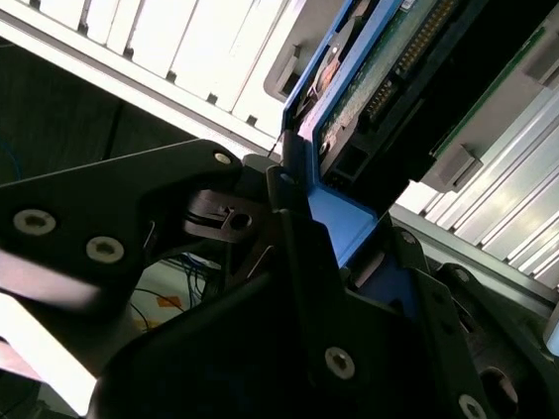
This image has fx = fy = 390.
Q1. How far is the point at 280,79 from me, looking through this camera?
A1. Roughly 317 millimetres from the viewpoint.

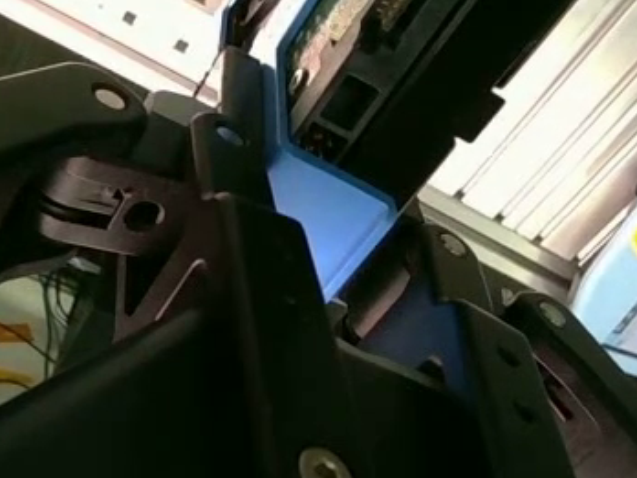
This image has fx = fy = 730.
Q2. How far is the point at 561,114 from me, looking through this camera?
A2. Roughly 527 millimetres from the viewpoint.

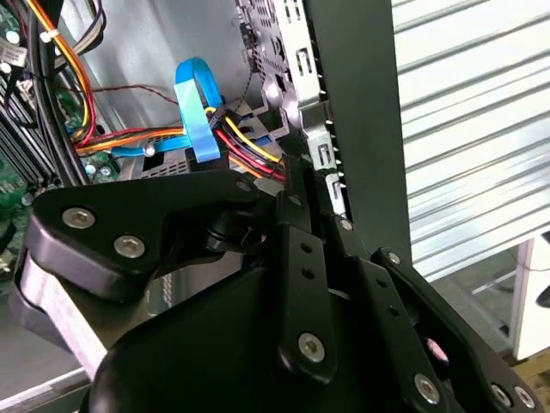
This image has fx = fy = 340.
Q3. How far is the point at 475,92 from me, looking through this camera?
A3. Roughly 378 millimetres from the viewpoint.

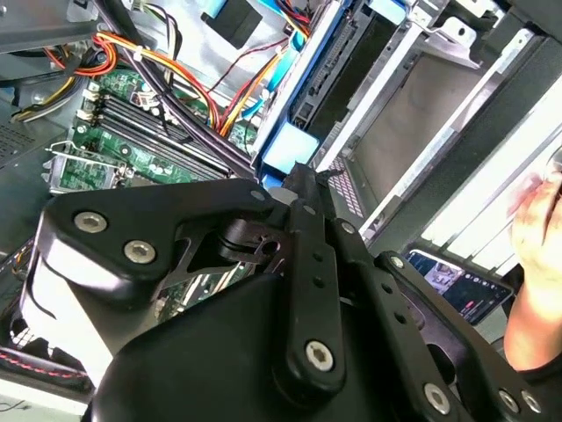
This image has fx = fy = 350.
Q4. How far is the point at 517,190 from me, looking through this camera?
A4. Roughly 380 millimetres from the viewpoint.

